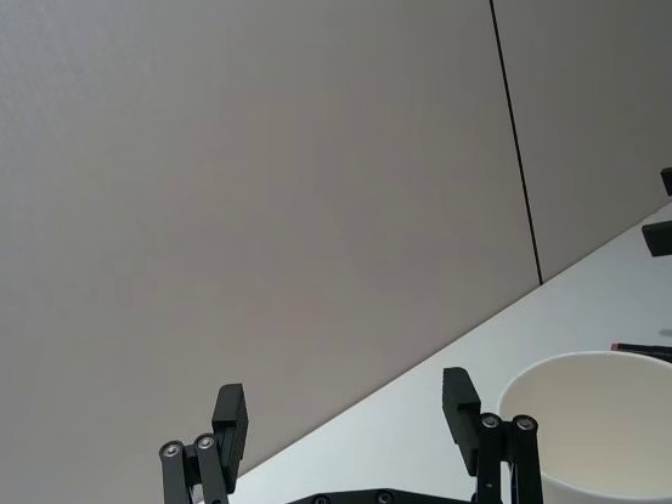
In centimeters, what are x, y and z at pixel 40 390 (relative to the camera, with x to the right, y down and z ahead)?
(-20.8, 9.8, 33.4)

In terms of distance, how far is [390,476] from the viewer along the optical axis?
405 millimetres

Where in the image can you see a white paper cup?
(614, 434)

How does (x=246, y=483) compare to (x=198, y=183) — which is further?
(x=246, y=483)

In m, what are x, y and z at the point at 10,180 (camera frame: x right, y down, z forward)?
(-0.209, -0.046, 0.298)

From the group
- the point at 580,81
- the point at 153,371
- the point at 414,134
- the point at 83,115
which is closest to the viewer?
the point at 83,115

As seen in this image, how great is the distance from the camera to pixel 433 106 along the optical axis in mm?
440

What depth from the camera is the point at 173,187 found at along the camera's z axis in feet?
1.14

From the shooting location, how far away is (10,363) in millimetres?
321

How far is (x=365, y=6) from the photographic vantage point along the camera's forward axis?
1.266 feet

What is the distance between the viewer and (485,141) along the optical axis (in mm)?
481

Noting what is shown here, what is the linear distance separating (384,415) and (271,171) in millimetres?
253

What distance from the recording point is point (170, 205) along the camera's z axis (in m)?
0.35

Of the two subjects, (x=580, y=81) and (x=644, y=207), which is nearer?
(x=580, y=81)

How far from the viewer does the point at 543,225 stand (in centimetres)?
55.3

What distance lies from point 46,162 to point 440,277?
361 mm

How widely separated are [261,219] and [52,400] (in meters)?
0.20

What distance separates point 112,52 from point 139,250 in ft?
0.45
